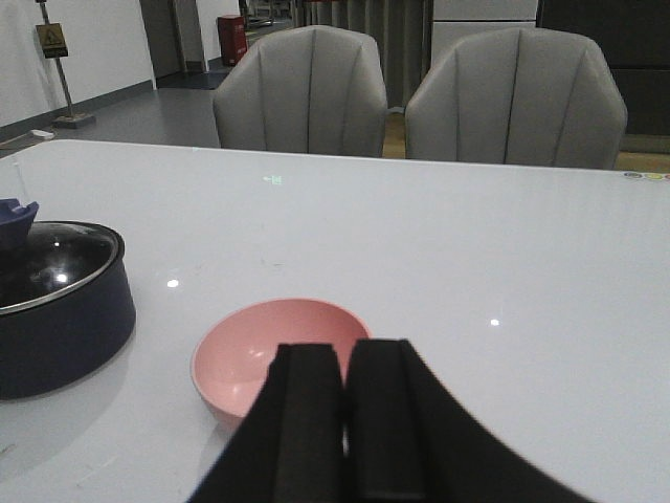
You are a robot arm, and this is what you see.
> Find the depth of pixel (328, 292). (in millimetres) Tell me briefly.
The distance from the camera to pixel (328, 292) is 553 mm.
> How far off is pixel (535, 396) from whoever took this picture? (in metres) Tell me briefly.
From the viewpoint of this photo, pixel (535, 396) is 0.412 m away.
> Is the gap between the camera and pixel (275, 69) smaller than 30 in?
no
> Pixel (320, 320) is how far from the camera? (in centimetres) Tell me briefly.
Seen from the camera, pixel (320, 320) lies at a depth of 43.2 cm.
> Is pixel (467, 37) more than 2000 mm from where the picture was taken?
no
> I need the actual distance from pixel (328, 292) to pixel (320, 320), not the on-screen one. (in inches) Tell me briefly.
The vector from pixel (328, 292) to pixel (320, 320) has a length of 4.8 in.
